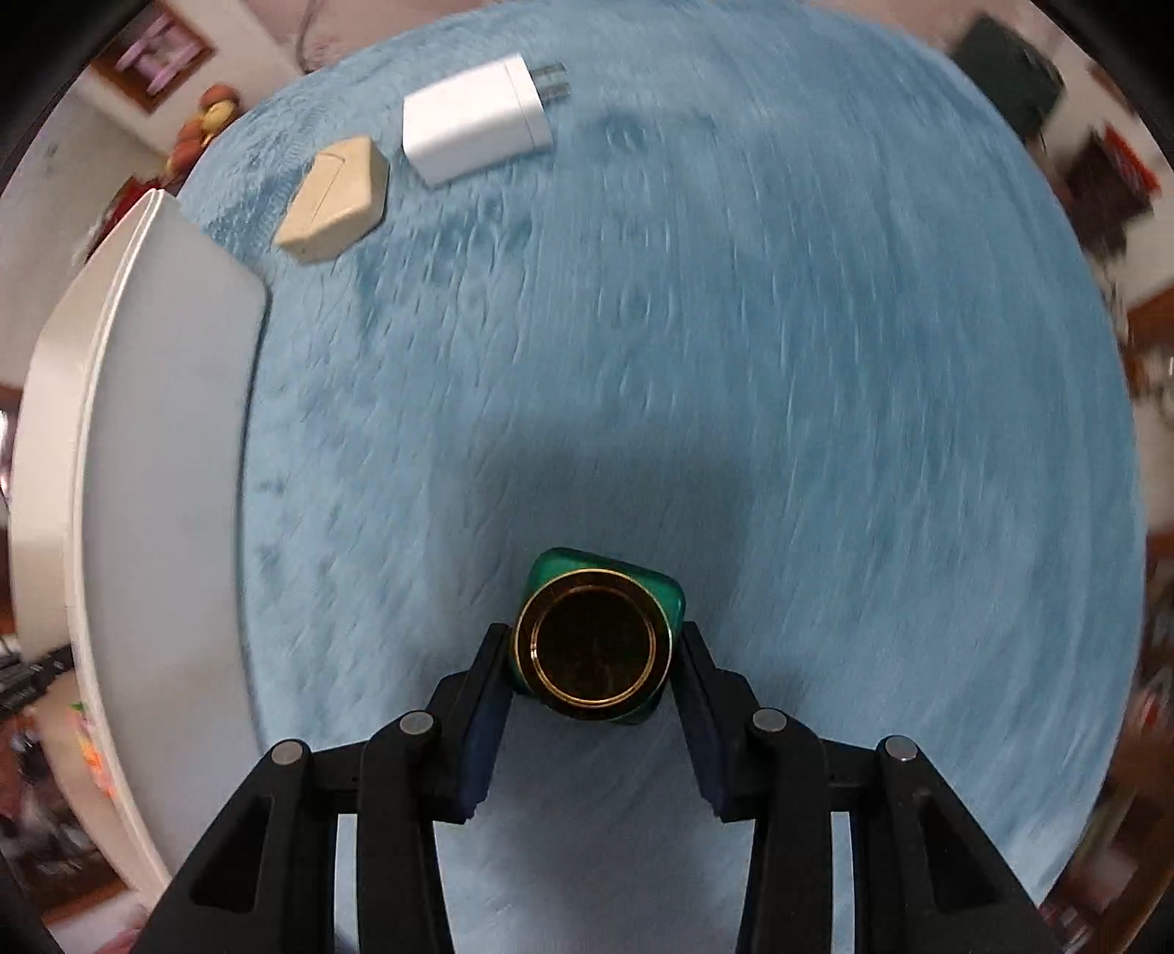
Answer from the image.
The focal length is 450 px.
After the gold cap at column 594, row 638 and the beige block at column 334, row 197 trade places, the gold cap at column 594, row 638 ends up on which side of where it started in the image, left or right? left
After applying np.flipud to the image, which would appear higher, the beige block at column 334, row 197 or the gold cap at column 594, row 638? the gold cap
